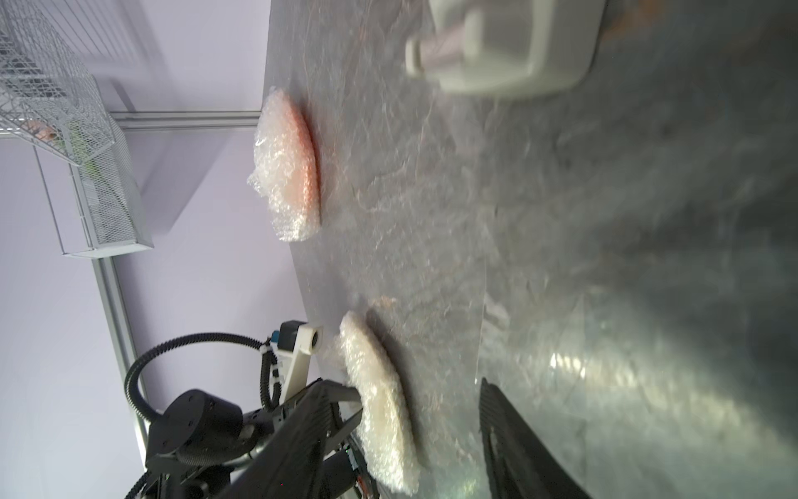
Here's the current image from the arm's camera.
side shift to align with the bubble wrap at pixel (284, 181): left: 14.3 centimeters
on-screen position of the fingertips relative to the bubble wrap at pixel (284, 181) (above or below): below
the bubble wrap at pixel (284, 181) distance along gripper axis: 28.0 centimeters
